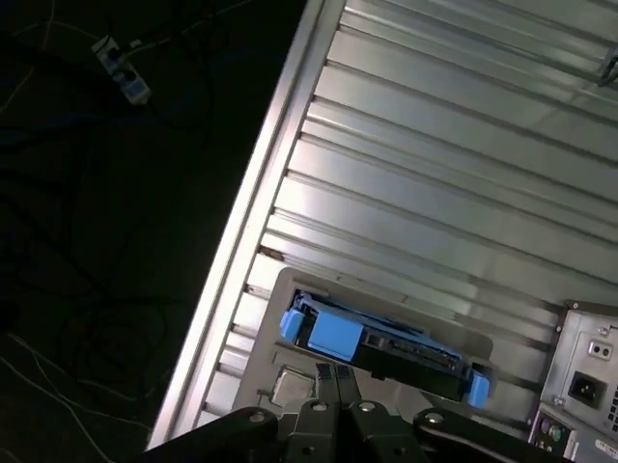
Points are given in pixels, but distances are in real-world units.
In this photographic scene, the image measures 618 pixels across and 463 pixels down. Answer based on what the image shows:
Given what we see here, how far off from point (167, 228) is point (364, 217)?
94.3 cm

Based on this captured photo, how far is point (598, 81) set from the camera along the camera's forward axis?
38.8 centimetres

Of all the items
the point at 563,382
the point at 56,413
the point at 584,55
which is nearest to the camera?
the point at 563,382

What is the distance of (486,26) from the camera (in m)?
0.388

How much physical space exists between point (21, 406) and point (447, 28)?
1.476m

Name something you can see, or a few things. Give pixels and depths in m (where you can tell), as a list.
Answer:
- grey holder plate (290, 289)
- disk (386, 348): 0.214 m

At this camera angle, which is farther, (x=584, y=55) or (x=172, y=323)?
(x=172, y=323)

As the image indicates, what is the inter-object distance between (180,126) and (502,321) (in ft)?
3.612

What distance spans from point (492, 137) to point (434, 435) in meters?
0.354

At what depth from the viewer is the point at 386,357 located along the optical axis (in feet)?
0.703

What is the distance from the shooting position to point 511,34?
38.8 centimetres

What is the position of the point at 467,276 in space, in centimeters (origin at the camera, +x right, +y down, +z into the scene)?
(15.6, 3.9, 37.5)

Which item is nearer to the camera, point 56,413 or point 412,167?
point 412,167

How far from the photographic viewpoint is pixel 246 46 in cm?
121.5

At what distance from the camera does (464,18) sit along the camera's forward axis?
1.273 ft

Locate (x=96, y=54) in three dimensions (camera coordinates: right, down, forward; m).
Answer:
(-0.662, -0.566, 1.174)

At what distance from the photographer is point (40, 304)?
1160 millimetres

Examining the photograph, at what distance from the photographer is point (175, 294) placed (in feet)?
3.850
